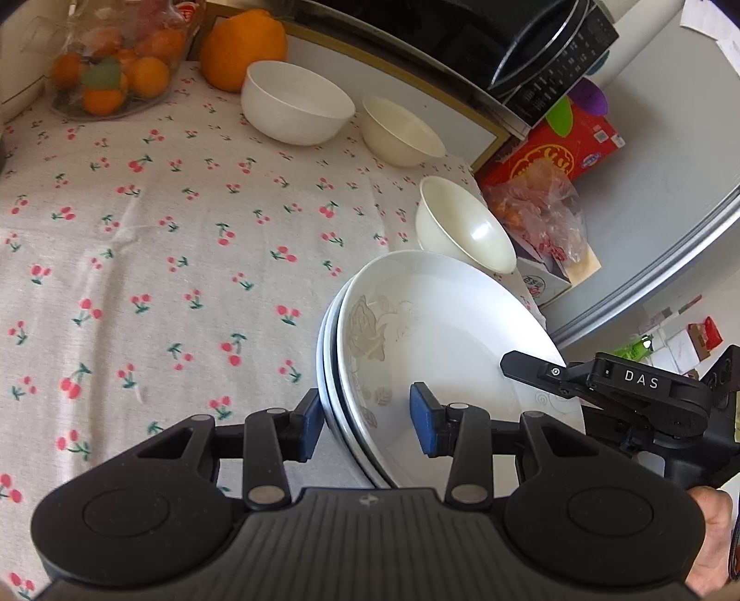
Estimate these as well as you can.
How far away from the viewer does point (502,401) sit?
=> 0.189 m
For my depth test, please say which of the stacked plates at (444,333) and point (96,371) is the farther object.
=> the stacked plates at (444,333)
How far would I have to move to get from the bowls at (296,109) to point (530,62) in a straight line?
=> 0.307 m
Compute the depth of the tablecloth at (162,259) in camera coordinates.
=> 0.165 m
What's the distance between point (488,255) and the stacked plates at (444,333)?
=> 0.152 m
